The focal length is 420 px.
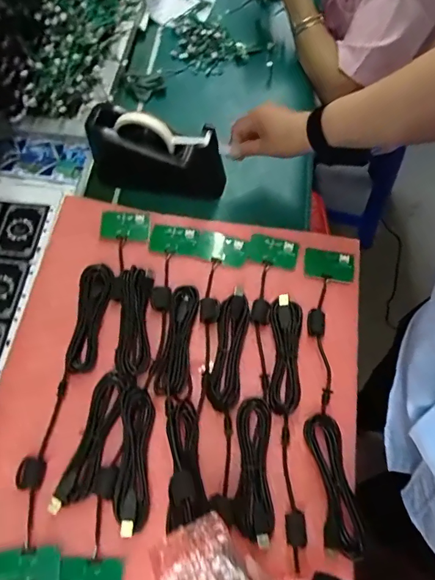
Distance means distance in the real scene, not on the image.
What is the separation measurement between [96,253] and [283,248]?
0.261 meters

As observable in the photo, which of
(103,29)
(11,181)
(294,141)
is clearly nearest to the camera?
(294,141)

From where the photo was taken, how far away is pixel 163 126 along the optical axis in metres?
0.574

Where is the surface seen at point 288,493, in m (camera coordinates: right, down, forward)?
(0.078, 0.226, 0.461)

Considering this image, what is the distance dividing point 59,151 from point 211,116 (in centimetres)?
28.2

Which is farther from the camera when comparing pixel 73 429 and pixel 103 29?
pixel 103 29

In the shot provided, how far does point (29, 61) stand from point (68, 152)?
0.483ft

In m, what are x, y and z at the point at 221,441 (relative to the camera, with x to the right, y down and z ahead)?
(0.005, 0.179, 0.494)

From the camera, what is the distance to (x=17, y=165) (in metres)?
0.652

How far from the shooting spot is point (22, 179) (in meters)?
0.641

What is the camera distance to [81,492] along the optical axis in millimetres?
461

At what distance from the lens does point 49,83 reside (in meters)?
0.652

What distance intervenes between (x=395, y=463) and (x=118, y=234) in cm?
45.5

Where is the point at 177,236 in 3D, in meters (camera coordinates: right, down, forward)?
(-0.057, -0.077, 0.598)

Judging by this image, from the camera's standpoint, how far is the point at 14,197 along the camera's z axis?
0.626 meters

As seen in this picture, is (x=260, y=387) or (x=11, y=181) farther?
(x=11, y=181)

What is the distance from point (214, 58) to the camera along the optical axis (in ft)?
2.530

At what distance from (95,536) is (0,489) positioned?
0.117 metres

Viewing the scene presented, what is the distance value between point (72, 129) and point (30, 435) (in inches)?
18.39

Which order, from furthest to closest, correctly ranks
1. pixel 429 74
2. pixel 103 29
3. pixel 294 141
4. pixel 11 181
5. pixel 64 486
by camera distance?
pixel 103 29
pixel 11 181
pixel 294 141
pixel 64 486
pixel 429 74

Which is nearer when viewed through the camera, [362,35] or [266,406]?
[266,406]

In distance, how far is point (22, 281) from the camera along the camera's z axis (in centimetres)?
57.4

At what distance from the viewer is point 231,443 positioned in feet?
1.604
